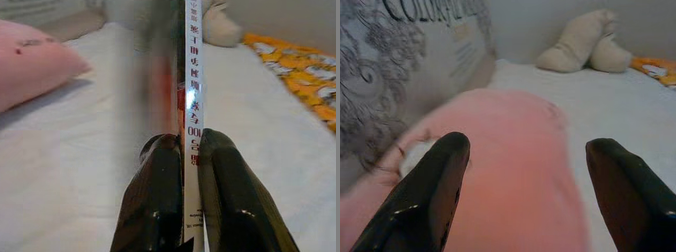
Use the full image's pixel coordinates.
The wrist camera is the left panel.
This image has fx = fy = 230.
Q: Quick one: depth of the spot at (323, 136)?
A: About 48.0 cm from the camera.
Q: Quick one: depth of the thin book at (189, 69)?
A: About 9.7 cm from the camera.
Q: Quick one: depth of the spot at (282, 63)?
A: About 90.5 cm from the camera.
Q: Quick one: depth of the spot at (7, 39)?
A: About 37.4 cm from the camera.
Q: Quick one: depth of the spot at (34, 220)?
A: About 25.4 cm from the camera.
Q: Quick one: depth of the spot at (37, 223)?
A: About 25.3 cm from the camera.
